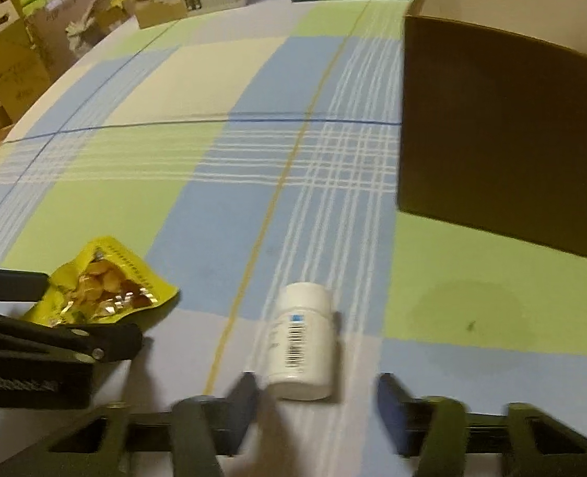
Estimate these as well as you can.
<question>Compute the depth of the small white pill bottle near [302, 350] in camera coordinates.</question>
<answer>about 14.0 centimetres</answer>
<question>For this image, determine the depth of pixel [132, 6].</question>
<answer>about 51.3 centimetres</answer>
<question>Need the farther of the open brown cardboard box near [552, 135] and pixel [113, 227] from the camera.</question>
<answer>pixel [113, 227]</answer>
